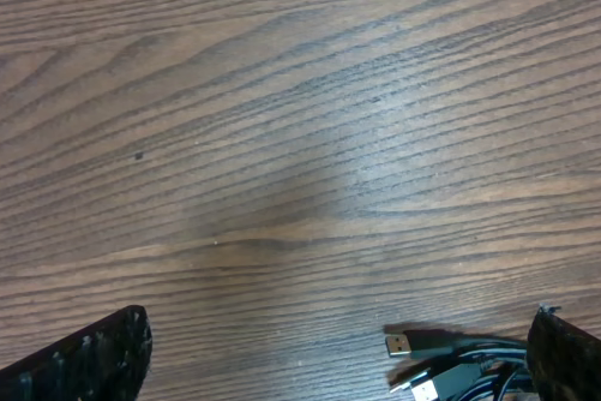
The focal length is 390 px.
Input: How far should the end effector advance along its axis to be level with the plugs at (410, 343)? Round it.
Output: Approximately 10 centimeters.
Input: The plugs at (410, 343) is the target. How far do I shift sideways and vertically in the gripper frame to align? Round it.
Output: Right by 4 centimeters, then down by 11 centimeters.
